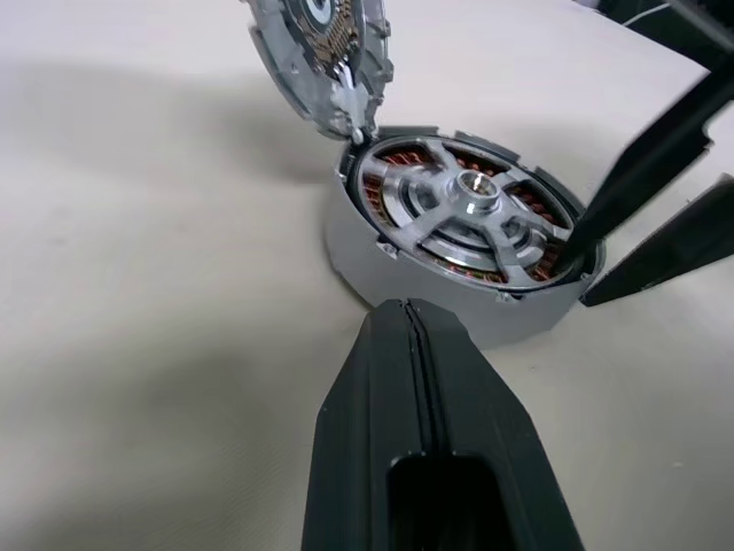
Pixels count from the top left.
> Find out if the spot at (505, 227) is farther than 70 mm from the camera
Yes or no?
yes
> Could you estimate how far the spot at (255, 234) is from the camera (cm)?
Looks like 15.3 cm.
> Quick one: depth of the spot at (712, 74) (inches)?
Its depth is about 5.0 in.
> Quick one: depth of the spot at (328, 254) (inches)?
Around 6.2 in.
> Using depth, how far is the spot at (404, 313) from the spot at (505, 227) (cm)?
My estimate is 7.8 cm.
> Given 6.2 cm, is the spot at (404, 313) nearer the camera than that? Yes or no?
no
